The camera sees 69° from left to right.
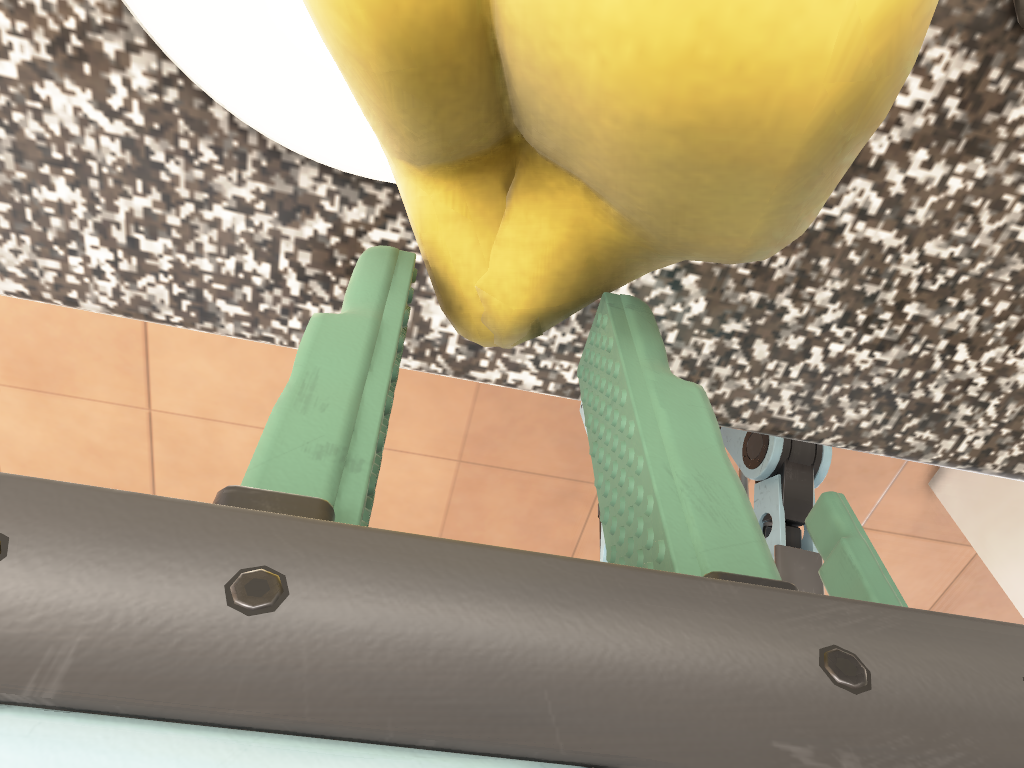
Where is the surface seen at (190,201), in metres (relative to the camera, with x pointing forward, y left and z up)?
(0.341, 0.148, 0.084)

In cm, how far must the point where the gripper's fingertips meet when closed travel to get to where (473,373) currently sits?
24.7

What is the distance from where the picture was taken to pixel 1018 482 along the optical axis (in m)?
1.428

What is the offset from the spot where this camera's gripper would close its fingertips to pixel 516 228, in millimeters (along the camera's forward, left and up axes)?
(-18, -3, 14)

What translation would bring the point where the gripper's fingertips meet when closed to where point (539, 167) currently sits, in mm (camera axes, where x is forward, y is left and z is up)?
(-19, -7, 24)

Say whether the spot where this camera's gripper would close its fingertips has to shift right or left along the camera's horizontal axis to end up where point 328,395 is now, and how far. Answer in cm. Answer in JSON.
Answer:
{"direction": "left", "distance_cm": 2.2}

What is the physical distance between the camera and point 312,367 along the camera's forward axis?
0.344ft

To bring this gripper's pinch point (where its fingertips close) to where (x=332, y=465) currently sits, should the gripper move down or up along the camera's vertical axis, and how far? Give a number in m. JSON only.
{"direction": "down", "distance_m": 0.024}

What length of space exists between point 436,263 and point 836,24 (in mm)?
81

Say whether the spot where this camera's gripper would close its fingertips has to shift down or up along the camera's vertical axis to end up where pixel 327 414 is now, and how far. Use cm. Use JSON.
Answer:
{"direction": "down", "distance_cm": 1.8}

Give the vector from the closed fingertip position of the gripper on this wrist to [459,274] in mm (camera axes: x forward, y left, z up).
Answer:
(-12, 8, 6)

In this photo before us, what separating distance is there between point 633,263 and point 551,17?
65mm

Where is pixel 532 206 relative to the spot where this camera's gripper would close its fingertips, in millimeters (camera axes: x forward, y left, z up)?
(-19, -6, 18)

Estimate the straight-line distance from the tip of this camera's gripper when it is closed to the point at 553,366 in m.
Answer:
0.245

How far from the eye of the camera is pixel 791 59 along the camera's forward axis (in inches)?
3.27

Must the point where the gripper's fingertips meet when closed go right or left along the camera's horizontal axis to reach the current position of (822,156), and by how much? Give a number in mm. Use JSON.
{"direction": "right", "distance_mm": 43}

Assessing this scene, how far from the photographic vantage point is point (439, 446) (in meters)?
1.579

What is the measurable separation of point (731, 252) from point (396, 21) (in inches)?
2.65

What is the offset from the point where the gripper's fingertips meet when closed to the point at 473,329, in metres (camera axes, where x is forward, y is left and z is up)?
(-0.007, 0.005, -0.004)

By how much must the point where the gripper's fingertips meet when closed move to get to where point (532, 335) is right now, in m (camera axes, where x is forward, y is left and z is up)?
(-0.003, -0.006, -0.005)
